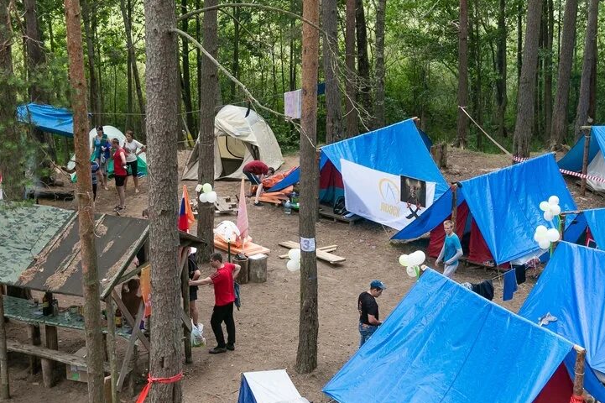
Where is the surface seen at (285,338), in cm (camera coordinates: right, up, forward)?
(-24, -197, 1152)

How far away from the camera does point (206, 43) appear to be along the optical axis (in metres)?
13.5

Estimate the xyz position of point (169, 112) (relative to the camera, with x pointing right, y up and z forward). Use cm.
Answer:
(-128, 84, 787)

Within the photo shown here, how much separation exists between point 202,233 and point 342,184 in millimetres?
4257

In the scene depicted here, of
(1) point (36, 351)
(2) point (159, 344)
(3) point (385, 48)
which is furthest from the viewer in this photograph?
(3) point (385, 48)

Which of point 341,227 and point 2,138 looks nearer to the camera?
point 2,138

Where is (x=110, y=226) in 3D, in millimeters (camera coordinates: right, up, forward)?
(-2329, -306, 9929)

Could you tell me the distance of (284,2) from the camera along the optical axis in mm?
30688

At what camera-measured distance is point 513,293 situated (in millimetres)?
12415

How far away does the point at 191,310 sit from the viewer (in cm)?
1136

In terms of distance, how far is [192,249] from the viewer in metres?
13.3

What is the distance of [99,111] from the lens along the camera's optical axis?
3035 cm

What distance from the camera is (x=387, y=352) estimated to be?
9327 mm

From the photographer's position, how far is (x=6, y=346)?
9955mm

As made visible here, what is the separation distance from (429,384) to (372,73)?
21.2 metres

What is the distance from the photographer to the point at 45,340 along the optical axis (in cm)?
1042

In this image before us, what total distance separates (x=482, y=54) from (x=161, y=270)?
2943cm

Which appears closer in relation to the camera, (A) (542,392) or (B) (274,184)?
(A) (542,392)

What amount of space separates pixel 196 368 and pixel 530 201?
7294 millimetres

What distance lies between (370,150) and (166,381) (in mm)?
9071

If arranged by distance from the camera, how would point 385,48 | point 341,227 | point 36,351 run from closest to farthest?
point 36,351 < point 341,227 < point 385,48

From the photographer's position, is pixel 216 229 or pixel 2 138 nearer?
pixel 2 138

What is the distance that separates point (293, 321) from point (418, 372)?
364 cm
